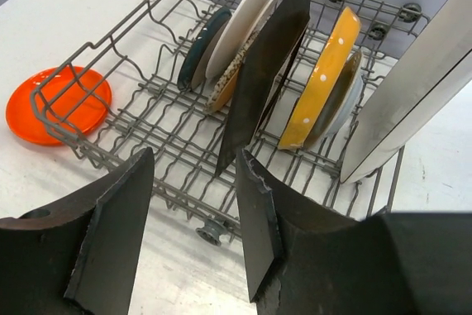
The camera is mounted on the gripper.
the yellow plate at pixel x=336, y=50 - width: 2.6 cm
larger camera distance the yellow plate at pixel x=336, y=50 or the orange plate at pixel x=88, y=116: the orange plate
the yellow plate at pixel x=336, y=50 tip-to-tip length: 16.7 cm
